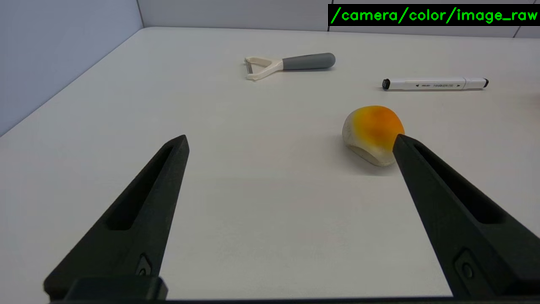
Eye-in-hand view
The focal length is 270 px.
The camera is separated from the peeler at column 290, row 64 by 41.7 cm.
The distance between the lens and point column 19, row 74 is 30.9 cm.
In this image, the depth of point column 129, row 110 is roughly 33.1 cm.
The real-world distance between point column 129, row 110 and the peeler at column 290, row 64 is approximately 23.6 cm.
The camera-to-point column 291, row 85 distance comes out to 38.7 cm.
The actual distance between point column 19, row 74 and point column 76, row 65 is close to 9.3 cm.
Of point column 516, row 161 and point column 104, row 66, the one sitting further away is point column 104, row 66.
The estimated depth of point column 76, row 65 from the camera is 39.4 cm.
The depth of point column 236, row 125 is 31.1 cm.
